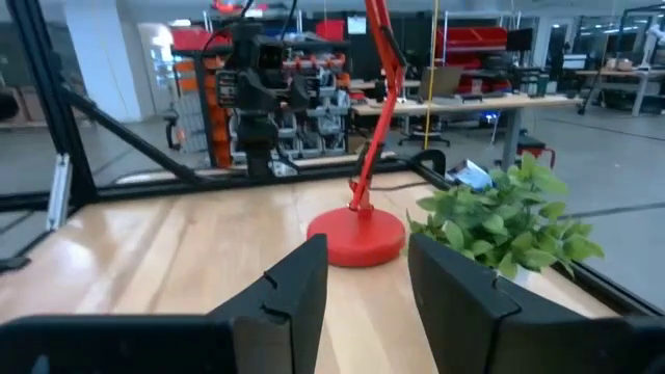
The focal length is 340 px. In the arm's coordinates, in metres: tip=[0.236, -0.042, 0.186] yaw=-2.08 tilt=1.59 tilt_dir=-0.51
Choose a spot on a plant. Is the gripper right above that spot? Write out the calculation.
Plant: pixel (497, 223)
Going straight down, the gripper lands: below the image
Gap right in the image: about 0.118 m
Gap up in the image: about 0.148 m
Image right, in the arm's axes = (cos(yaw), sin(yaw)) = (cos(-2.08), sin(-2.08)) = (-0.487, -0.873)
Image up, in the arm's axes = (-sin(yaw), cos(yaw)) = (0.873, -0.487)
Move = gap right * image right + gap up * image up = 0.118 * (-0.487, -0.873) + 0.148 * (0.873, -0.487) = (0.072, -0.175) m
Goal = tip + move = (0.236, -0.042) + (0.072, -0.175) = (0.308, -0.217) m
Distance to move = sqrt(0.072^2 + (-0.175)^2) = 0.189 m
Lined up (within 0.02 m)? 0.189 >= 0.02, so no
